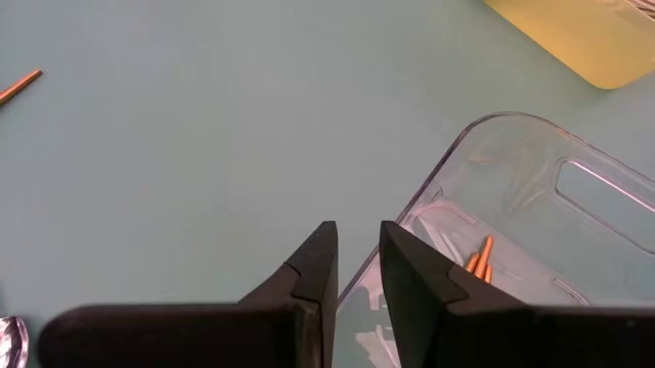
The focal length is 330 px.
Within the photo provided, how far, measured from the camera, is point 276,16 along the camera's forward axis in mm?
297

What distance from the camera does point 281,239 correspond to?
0.782ft

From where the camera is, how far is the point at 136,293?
22.6 centimetres

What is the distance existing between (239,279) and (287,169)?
0.086 meters

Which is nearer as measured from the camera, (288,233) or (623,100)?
(288,233)

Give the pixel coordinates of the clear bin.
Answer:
[532, 194]

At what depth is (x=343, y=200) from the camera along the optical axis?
0.812 feet

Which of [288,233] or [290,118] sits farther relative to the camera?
[290,118]

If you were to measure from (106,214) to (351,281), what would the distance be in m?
0.184

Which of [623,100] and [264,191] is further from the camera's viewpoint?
[623,100]

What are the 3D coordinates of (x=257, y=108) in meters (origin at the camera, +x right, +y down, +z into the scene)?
(-0.056, -0.060, 0.269)

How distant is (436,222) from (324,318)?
19.3 centimetres

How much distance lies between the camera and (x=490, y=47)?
290 millimetres

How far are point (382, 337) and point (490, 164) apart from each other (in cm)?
15.3

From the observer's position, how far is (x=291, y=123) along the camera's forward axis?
0.872 feet

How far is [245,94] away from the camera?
0.895 ft

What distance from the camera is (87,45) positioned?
286 mm

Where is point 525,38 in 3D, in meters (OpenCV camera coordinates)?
(0.177, -0.129, 0.294)
